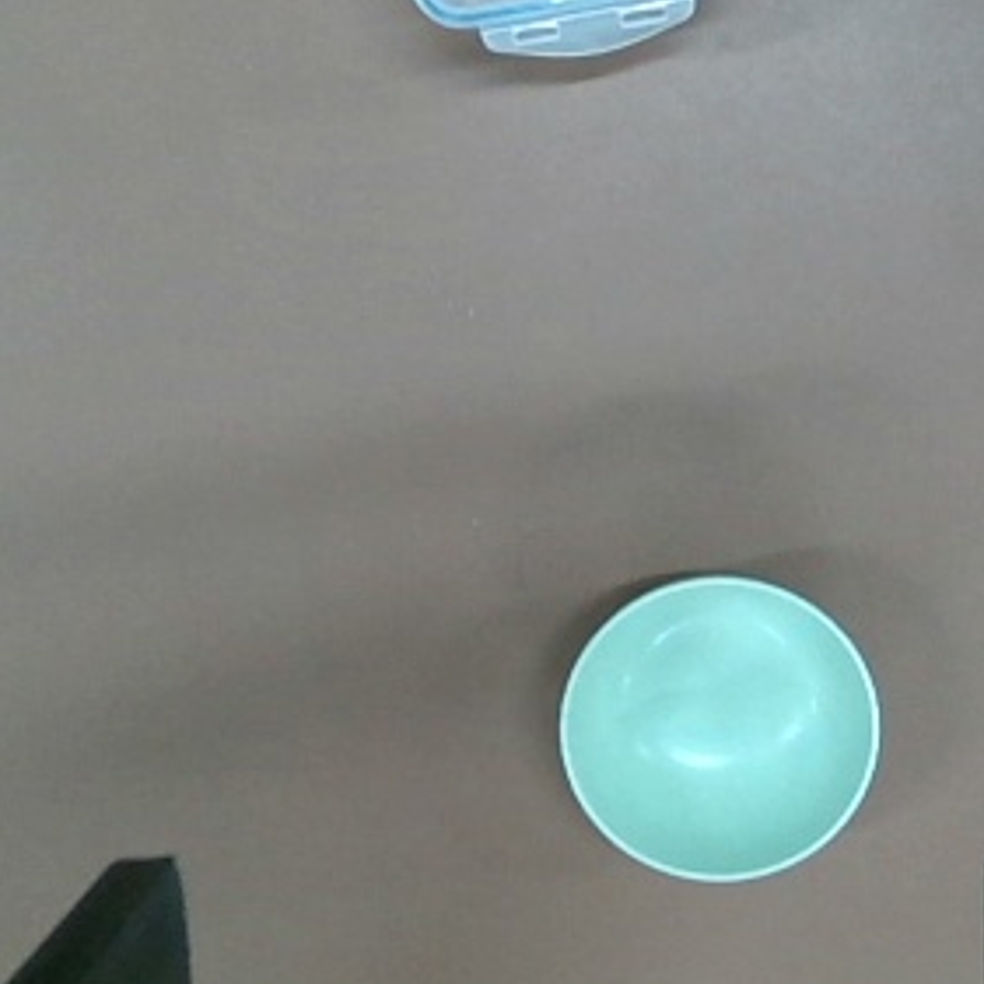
Grasp planning: width of the green bowl @ x=719, y=712, in m? Round it.
=> 0.14 metres.
